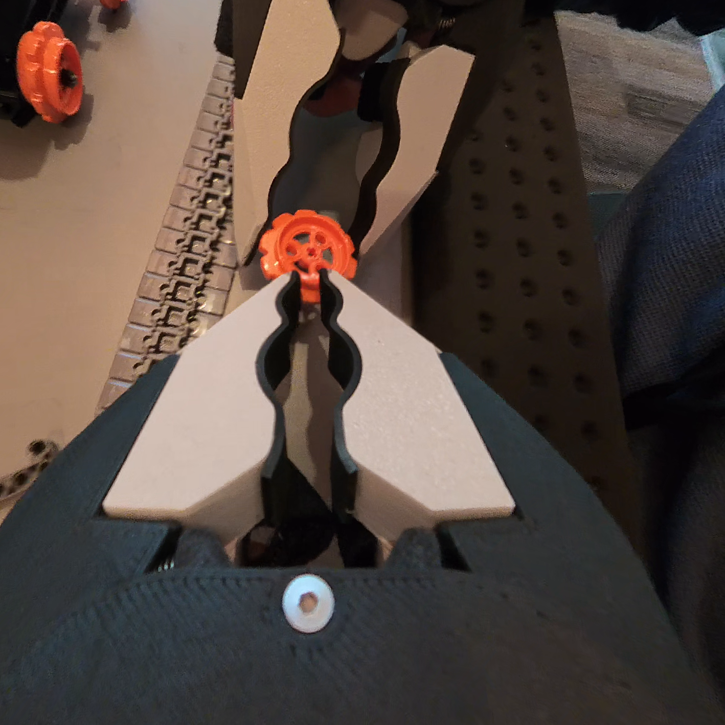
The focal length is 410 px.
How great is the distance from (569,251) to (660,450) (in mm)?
103

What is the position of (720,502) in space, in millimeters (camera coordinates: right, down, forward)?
(143, 54, 197)

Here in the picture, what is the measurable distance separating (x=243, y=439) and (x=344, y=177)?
181 mm

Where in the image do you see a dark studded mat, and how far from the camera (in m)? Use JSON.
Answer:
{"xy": [527, 252], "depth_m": 0.213}

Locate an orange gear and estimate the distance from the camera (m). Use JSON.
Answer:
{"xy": [307, 247], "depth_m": 0.160}

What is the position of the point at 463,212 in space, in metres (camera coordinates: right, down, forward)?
(0.048, -0.076, 0.205)

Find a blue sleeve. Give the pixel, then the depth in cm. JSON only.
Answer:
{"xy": [697, 225], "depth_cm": 20.6}

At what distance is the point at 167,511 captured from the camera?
63 mm

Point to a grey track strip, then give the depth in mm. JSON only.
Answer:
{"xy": [187, 247], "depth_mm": 174}

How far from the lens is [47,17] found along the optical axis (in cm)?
15.6

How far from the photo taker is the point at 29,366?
0.151m

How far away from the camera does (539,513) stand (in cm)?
7.0

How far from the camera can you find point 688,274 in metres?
0.211

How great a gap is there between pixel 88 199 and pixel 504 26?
185 millimetres

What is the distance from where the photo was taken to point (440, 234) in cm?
20.2

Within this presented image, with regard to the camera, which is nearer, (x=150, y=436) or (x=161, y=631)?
(x=161, y=631)

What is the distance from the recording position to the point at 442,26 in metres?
0.138

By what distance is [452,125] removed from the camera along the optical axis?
15.3 cm
